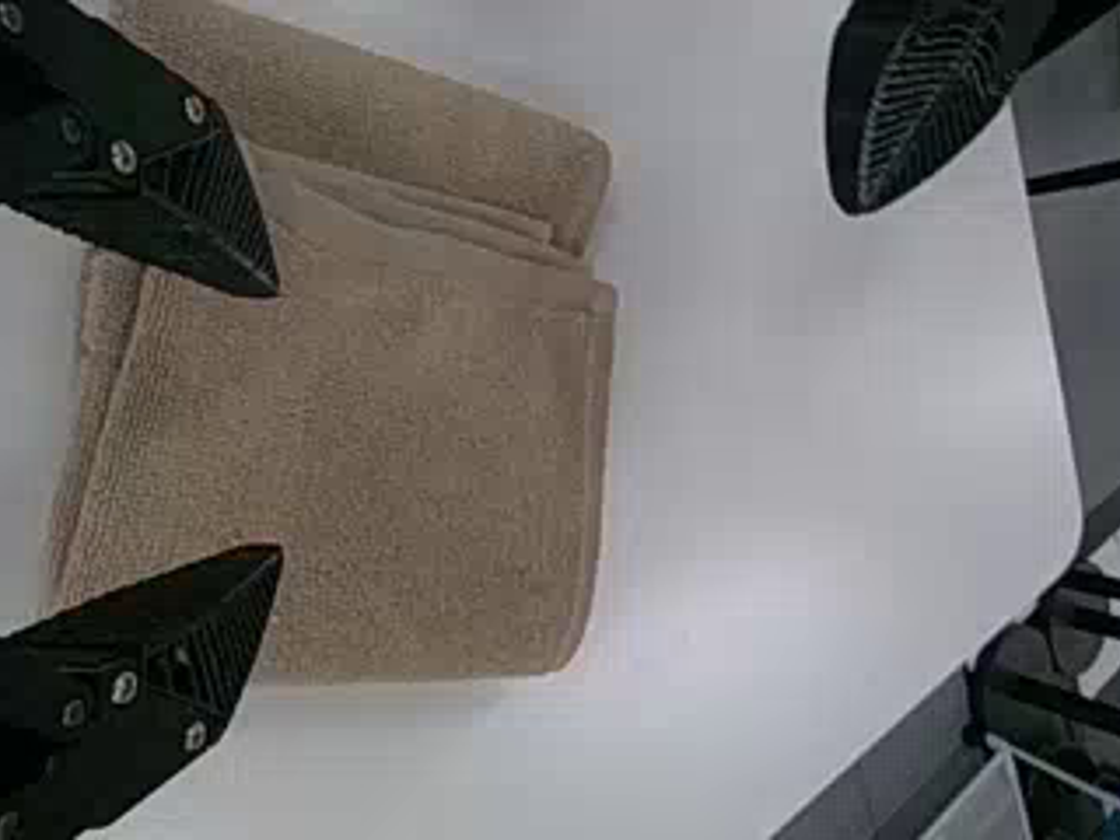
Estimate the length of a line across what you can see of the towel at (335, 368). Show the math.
Physical size ≈ 18.8 cm
Edge pixels: (315, 679), (351, 134)
Size in pixels = √((351 - 315)² + (679 - 134)²) = 546 px
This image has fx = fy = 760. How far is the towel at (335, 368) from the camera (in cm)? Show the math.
Depth = focal length · physical size / size in pixels = 760 · 18.8 / 546 = 26.2 cm
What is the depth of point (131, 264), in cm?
22.4
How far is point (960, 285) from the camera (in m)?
0.459
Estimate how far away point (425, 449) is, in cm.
26.6
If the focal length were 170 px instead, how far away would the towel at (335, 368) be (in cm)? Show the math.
Depth = focal length · physical size / size in pixels = 170 · 18.8 / 546 = 5.9 cm
